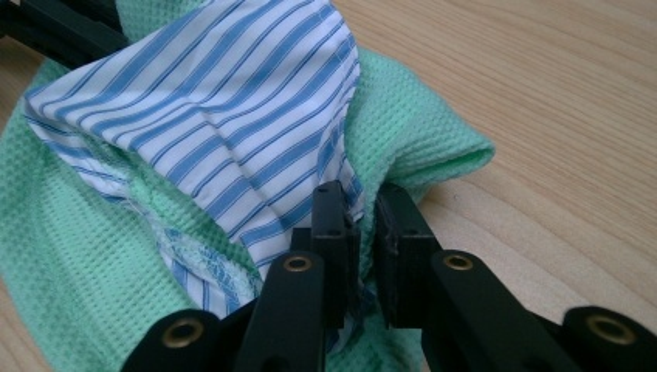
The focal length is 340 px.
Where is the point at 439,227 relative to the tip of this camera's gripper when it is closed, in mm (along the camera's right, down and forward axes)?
(29, 8, 3)

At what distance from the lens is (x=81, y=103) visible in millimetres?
100

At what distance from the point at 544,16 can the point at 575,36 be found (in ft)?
0.06

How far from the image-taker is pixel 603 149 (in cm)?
12.7

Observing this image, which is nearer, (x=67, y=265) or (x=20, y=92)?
(x=67, y=265)

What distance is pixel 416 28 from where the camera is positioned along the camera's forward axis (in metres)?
0.16

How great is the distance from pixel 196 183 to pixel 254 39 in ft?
0.17

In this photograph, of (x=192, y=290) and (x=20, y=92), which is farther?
(x=20, y=92)

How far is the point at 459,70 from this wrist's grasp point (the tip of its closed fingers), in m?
0.08

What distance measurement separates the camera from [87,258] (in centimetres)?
9.4

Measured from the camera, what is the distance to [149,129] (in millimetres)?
99

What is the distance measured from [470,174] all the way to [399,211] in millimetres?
58

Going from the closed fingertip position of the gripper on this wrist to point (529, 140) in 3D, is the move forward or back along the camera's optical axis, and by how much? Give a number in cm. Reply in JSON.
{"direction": "forward", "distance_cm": 1.8}

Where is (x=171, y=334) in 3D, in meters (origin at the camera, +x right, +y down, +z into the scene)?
(-0.025, 0.024, 0.053)

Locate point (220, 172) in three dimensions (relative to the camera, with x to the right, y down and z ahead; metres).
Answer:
(-0.030, -0.004, 0.095)

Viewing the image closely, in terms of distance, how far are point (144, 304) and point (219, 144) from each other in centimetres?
4.7

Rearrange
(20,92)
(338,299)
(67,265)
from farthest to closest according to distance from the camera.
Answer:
(20,92), (67,265), (338,299)

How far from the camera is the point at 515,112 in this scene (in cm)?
13.7

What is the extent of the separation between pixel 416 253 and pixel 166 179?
0.232ft

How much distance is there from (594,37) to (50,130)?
0.22 metres

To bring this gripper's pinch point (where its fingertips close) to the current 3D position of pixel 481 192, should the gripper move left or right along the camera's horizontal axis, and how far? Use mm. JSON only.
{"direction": "right", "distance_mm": 46}

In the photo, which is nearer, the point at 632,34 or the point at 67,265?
the point at 67,265

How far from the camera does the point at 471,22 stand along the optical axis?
16.2cm

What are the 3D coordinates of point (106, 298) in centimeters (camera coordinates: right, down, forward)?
(-5.9, 3.0, 8.8)

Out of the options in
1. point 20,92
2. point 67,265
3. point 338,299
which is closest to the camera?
point 338,299

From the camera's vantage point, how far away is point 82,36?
10.1 centimetres

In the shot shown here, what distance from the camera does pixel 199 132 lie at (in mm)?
100
